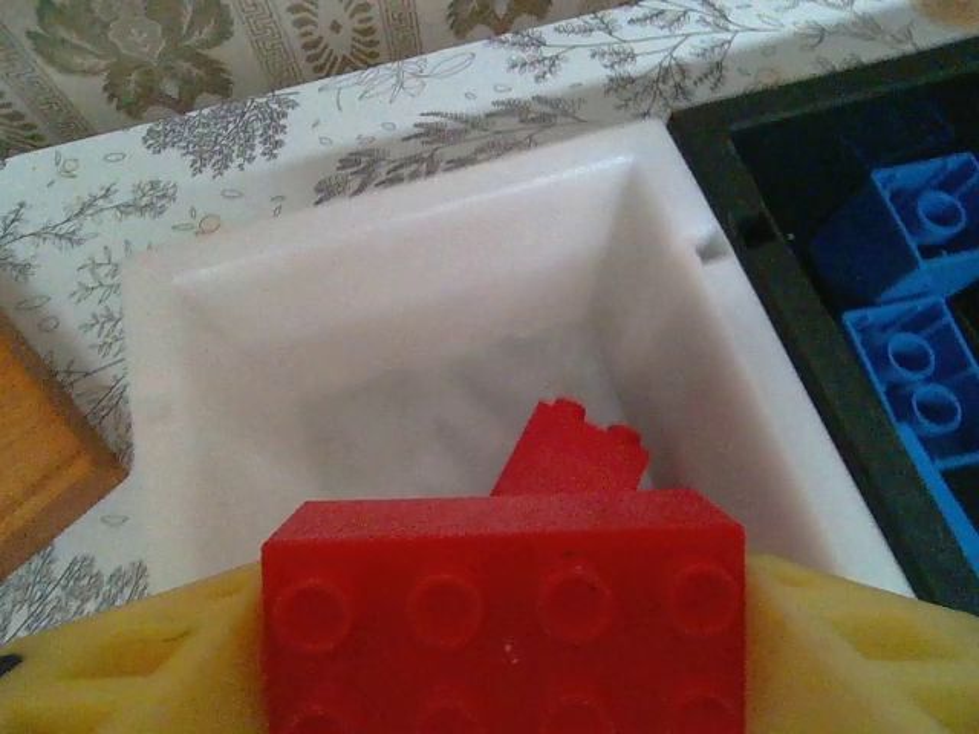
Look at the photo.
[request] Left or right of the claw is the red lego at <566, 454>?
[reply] I'd say right.
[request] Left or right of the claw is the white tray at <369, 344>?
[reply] I'd say left.
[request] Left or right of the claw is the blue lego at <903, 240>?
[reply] I'd say right.
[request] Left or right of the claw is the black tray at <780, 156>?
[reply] I'd say right.
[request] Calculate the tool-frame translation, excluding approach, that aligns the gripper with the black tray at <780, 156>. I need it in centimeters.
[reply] Go 6.8 cm right and 5.5 cm up.
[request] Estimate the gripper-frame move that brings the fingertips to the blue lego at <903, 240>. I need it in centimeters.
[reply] Move 10.9 cm right, 3.3 cm up and 9.0 cm forward.
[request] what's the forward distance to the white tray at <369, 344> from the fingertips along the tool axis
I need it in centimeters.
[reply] 8.4 cm ahead.
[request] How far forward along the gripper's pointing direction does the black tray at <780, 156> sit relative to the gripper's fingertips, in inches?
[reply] That'd be 3.3 in.
